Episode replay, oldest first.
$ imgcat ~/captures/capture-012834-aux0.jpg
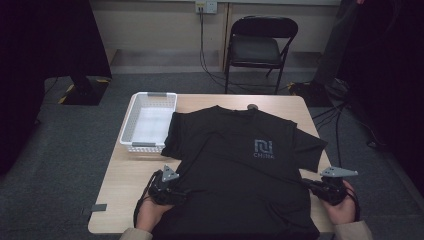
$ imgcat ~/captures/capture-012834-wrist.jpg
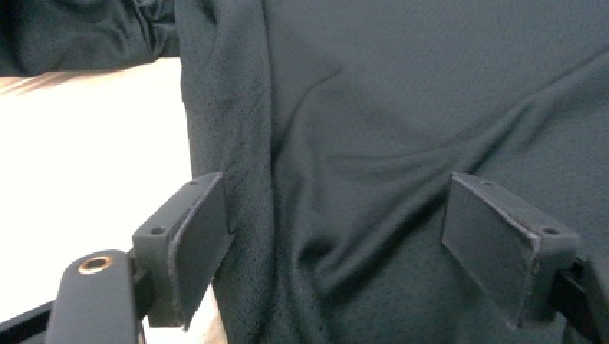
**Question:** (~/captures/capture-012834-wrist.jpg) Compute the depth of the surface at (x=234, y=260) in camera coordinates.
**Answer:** about 9.9 centimeters

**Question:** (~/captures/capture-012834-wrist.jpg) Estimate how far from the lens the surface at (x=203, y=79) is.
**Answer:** about 13.6 centimeters

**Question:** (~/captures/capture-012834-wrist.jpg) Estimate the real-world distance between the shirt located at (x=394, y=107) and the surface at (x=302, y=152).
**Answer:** about 5.4 centimeters

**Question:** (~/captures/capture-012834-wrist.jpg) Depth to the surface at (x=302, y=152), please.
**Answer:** about 13.9 centimeters

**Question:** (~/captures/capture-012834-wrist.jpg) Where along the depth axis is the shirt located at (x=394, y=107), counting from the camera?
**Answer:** about 15.5 centimeters

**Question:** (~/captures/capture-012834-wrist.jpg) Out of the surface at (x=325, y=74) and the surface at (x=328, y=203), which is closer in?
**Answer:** the surface at (x=328, y=203)

